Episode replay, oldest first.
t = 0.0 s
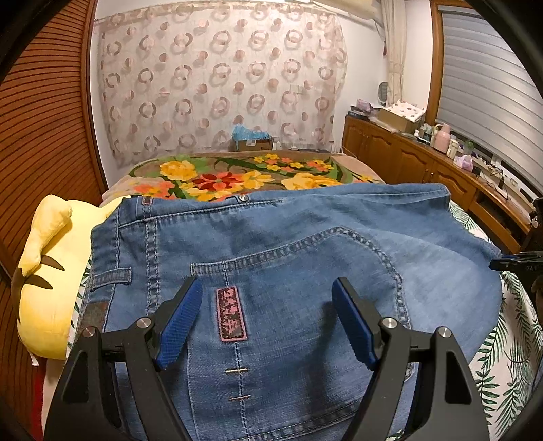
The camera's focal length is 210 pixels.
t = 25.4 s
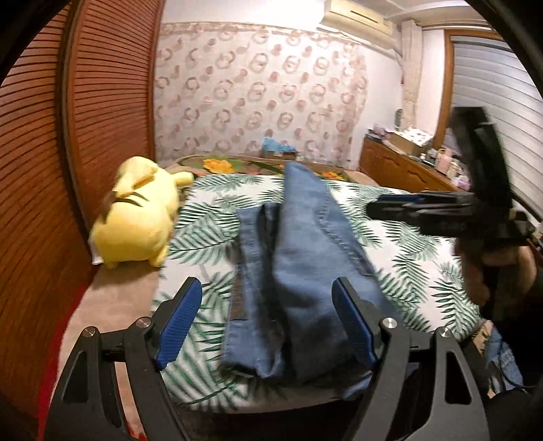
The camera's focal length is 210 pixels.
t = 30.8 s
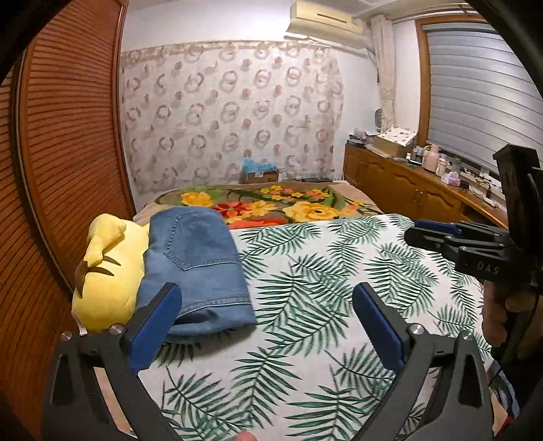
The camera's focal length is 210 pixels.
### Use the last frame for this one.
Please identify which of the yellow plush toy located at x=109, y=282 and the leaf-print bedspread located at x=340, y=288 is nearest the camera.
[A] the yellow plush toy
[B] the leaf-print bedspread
[B] the leaf-print bedspread

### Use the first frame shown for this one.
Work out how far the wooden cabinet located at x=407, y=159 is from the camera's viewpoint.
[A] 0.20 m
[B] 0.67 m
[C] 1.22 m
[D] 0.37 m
[C] 1.22 m

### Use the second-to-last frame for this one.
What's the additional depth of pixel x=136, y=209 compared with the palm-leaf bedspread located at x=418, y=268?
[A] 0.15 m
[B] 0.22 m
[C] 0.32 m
[A] 0.15 m

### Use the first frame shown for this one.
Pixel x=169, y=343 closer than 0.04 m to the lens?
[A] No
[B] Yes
[A] No

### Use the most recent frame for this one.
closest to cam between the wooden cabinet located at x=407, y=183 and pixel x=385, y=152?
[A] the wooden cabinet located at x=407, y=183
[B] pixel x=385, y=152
[A] the wooden cabinet located at x=407, y=183

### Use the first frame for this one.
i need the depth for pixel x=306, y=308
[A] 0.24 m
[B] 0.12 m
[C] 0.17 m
[B] 0.12 m

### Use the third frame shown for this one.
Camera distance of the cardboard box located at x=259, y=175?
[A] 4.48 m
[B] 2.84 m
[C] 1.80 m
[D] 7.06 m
[C] 1.80 m

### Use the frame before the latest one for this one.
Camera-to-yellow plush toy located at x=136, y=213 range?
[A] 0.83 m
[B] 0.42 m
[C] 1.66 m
[B] 0.42 m

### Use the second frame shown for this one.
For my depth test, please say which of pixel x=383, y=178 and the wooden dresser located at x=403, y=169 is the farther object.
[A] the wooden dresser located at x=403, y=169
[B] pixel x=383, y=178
[B] pixel x=383, y=178

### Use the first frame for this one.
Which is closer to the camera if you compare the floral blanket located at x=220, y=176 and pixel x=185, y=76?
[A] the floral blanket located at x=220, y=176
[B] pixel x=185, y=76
[A] the floral blanket located at x=220, y=176

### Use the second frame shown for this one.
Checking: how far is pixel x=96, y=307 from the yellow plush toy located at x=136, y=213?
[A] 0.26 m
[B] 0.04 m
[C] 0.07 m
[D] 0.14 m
[A] 0.26 m

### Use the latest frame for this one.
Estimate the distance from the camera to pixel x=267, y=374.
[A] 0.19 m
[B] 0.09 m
[A] 0.19 m

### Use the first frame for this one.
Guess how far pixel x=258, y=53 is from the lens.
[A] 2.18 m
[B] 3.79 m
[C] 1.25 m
[C] 1.25 m

